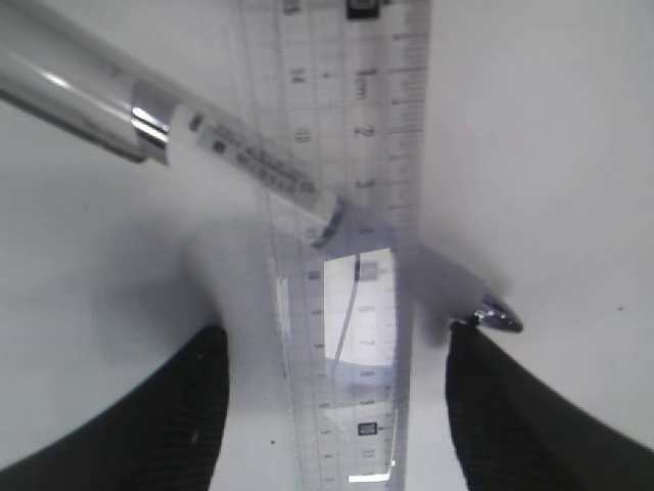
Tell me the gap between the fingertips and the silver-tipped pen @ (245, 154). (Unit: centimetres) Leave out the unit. 5.7
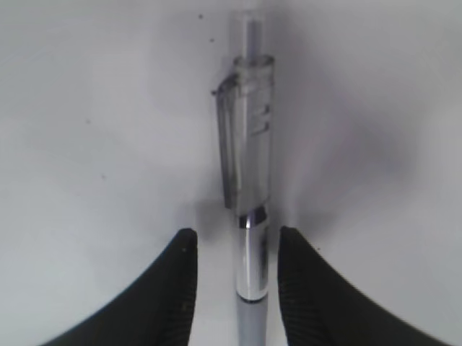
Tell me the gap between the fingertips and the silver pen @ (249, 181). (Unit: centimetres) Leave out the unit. 3.1
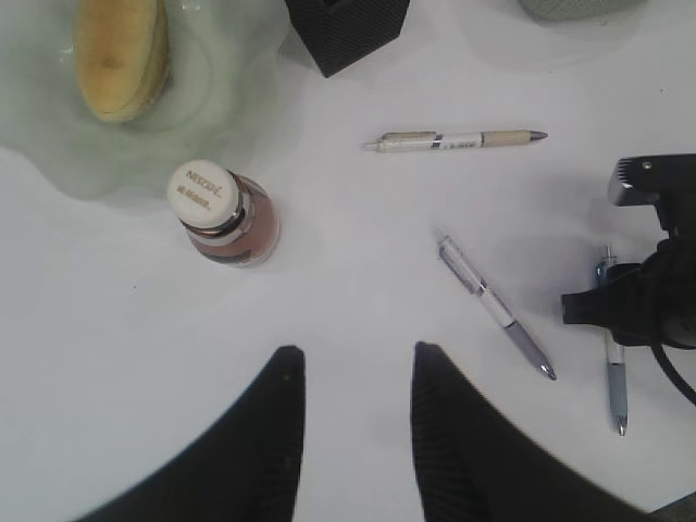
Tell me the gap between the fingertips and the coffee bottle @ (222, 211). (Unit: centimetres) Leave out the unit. 15.6
